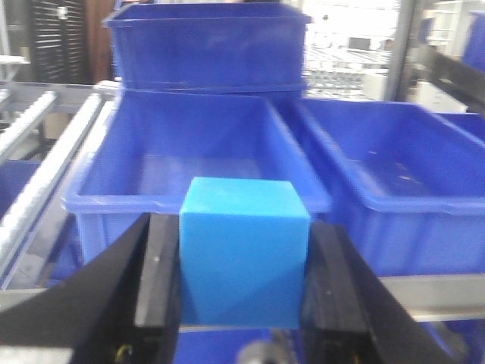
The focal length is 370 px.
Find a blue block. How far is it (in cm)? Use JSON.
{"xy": [244, 242], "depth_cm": 10.1}
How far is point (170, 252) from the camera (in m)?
0.099
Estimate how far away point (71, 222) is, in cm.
66.8
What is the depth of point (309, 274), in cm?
10.0
